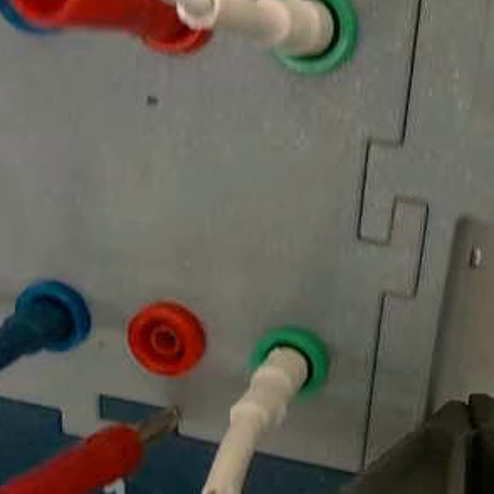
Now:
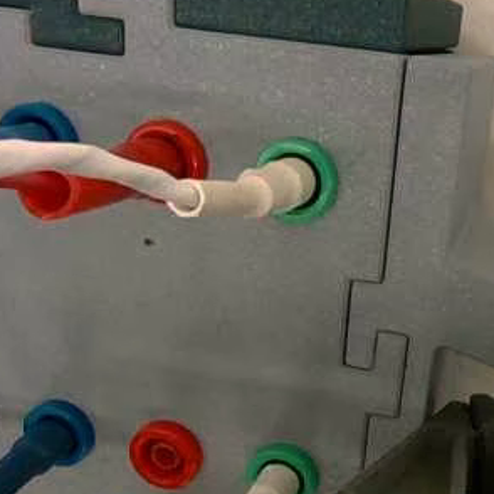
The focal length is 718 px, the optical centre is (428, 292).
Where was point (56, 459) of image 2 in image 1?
[48, 340]
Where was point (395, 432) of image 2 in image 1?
[412, 316]
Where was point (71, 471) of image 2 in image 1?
[64, 358]
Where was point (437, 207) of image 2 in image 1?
[464, 57]
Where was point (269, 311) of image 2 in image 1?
[280, 178]
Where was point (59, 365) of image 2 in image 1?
[54, 241]
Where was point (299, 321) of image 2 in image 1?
[312, 189]
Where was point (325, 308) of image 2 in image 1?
[339, 173]
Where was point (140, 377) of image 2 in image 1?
[140, 254]
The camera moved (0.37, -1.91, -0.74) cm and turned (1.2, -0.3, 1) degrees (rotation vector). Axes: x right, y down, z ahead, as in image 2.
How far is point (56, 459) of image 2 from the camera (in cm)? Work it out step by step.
Match in image 1: (48, 340)
Lens distortion: small
Corrected for the turn = (48, 340) rotated by (-1.2, 0.3, -1) degrees = (53, 362)
Shift in y = 362 - 459 = -97 px
Pixels from centre = 362 - 292 = 70 px
Depth = (focal length * move down - pixels from centre * move ahead) / shift = (718 * (-1.91) - 70 * (-0.74)) / (-97) = (-1371.38 - (-51.8)) / (-97) = -1319.58 / (-97) = 13.6 cm
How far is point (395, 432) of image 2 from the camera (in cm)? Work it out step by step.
Match in image 1: (412, 316)
Lens distortion: small
Corrected for the turn = (412, 316) rotated by (-1.2, 0.3, -1) degrees = (416, 331)
Shift in y = 331 - 432 = -101 px
Pixels from centre = 331 - 292 = 39 px
Depth = (focal length * move down - pixels from centre * move ahead) / shift = (718 * (-1.91) - 39 * (-0.74)) / (-101) = (-1371.38 - (-28.86)) / (-101) = -1342.52 / (-101) = 13.3 cm
